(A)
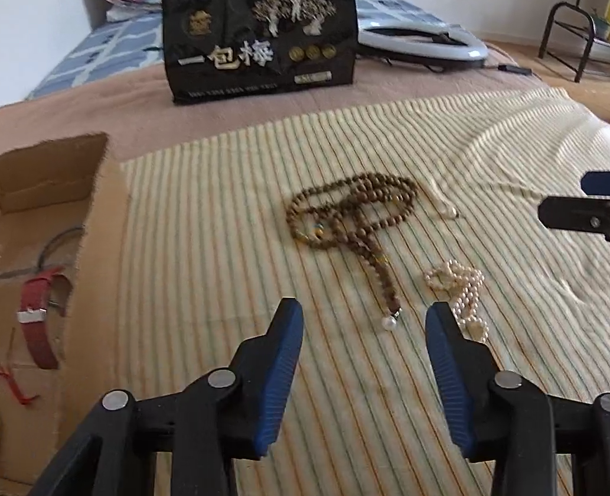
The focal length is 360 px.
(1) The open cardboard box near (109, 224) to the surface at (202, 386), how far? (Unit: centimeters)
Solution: 19.3 centimetres
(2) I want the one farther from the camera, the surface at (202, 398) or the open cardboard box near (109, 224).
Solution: the open cardboard box near (109, 224)
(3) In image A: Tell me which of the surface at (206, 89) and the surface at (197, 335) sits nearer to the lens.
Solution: the surface at (197, 335)
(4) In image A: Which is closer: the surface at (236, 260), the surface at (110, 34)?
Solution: the surface at (236, 260)
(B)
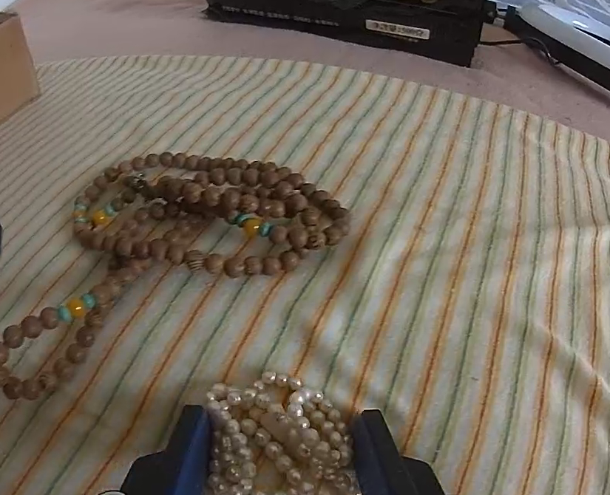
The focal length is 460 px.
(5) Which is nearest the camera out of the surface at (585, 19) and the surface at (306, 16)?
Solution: the surface at (306, 16)
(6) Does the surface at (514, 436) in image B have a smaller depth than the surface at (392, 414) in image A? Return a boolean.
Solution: true
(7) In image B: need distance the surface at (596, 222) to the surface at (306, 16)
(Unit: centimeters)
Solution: 25.8 centimetres
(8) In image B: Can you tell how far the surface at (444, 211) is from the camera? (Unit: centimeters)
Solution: 17.6 centimetres
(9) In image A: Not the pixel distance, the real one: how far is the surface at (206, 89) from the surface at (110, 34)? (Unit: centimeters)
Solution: 70.4 centimetres
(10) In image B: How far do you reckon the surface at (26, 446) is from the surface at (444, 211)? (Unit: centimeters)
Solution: 17.0 centimetres
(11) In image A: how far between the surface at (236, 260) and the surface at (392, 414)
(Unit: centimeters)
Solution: 14.0 centimetres
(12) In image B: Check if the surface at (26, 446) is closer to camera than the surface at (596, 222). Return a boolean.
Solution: true
